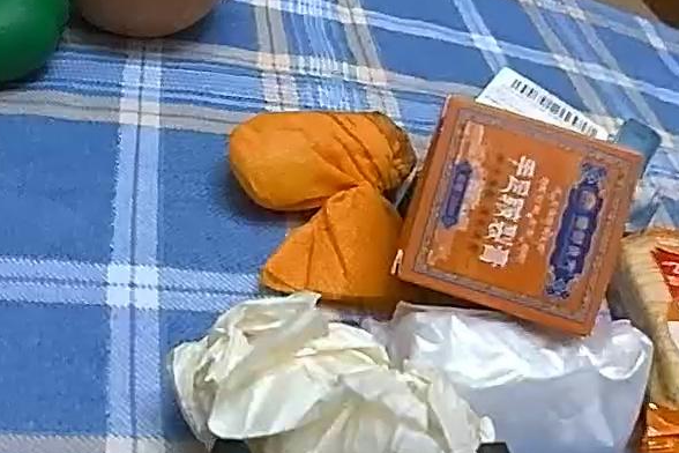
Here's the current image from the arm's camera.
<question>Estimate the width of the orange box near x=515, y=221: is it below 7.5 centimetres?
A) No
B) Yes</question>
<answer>B) Yes</answer>
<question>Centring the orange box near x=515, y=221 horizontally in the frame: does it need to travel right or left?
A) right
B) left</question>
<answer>B) left</answer>
